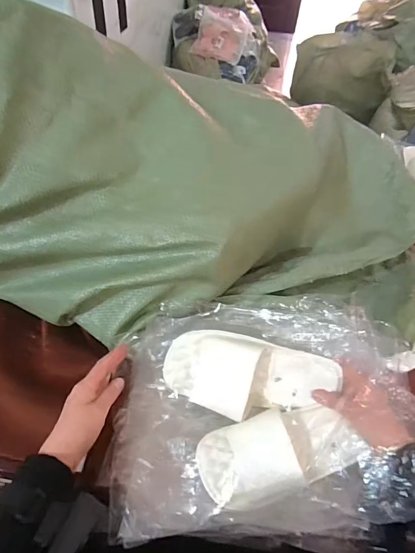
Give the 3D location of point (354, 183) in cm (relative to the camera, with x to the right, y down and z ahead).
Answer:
(28.5, -17.9, 68.9)

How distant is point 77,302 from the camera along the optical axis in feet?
1.678

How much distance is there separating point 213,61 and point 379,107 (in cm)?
105.0

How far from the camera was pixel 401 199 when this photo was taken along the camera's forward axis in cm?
65.4

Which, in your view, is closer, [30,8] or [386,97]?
[30,8]

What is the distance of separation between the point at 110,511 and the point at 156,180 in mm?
434

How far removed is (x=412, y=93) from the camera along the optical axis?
1.787 meters

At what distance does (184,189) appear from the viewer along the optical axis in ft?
1.789

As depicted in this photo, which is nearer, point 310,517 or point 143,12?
point 310,517

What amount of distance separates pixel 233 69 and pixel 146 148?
80.71 inches

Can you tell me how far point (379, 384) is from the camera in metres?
0.423

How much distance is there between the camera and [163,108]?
21.09 inches

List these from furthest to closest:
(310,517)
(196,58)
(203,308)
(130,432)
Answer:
1. (196,58)
2. (203,308)
3. (130,432)
4. (310,517)

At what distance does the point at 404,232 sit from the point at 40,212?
59.7 centimetres

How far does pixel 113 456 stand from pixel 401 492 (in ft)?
1.079

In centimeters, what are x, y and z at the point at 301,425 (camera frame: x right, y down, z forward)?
(12.7, 20.3, 48.5)

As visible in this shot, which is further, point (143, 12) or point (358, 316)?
point (143, 12)

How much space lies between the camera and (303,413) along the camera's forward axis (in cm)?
48.8

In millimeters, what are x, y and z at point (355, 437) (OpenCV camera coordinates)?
(164, 177, 394)

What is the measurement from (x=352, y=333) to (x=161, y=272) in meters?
0.302

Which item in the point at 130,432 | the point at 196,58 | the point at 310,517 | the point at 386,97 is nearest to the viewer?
the point at 310,517

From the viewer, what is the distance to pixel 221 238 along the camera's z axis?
0.469 m

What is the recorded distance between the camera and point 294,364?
0.494m
